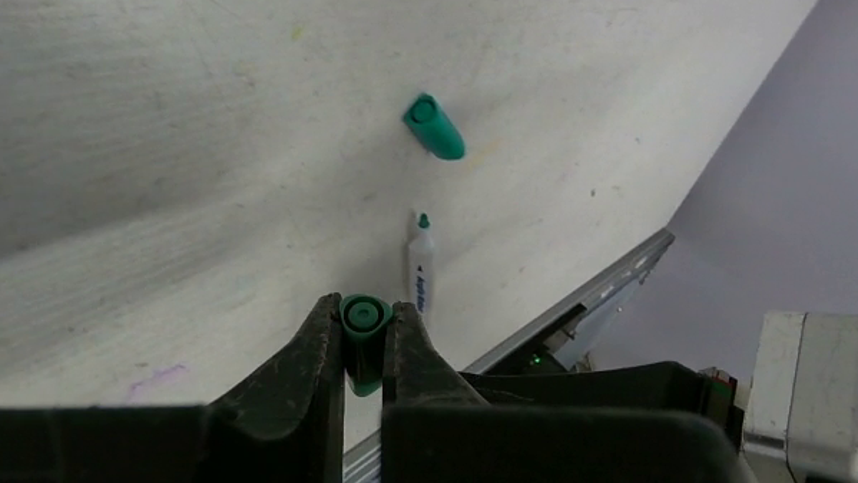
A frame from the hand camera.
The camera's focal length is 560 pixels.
So is the dark teal pen cap at column 427, row 122 left of the fingers, or right of them?
[1] left [2] right

[2]

how far do the fingers have to go forward to get to the dark teal pen cap at column 427, row 122
[1] 13.8 cm [2] 7.3 cm

[2]

